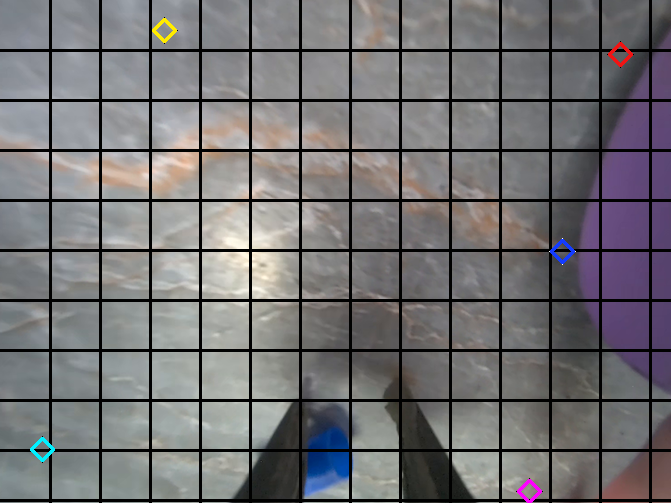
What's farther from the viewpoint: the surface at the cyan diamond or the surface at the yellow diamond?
surface at the cyan diamond

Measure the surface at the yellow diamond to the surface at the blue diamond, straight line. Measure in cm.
10.2

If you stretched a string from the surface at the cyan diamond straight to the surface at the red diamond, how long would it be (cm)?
20.1

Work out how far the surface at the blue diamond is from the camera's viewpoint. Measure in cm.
7.3

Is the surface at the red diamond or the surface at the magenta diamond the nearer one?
surface at the red diamond

